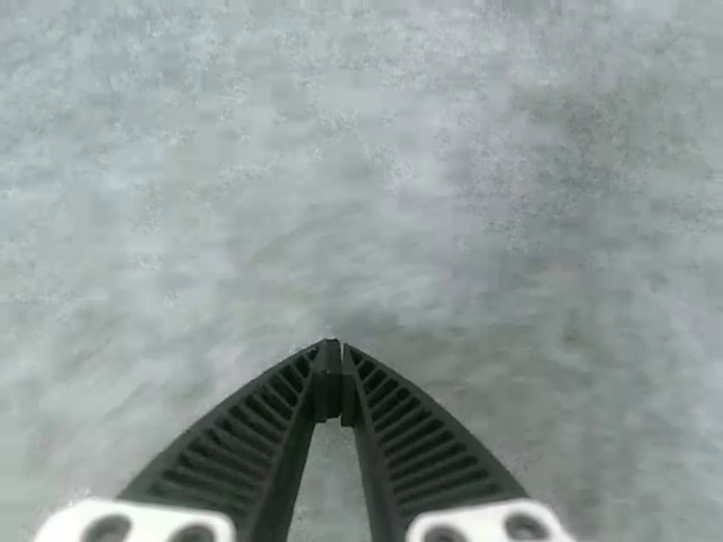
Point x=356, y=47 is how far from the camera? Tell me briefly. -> Close to 5.7 in.
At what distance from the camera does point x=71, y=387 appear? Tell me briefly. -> It's about 5.2 in away.
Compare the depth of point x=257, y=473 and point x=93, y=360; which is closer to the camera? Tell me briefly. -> That would be point x=257, y=473.
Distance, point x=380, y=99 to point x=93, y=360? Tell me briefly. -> Close to 4.1 in.
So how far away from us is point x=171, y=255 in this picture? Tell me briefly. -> Roughly 5.4 in.
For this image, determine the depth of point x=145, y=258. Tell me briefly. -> 5.4 in, roughly.
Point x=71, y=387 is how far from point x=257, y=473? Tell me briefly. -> Just about 2.9 in.
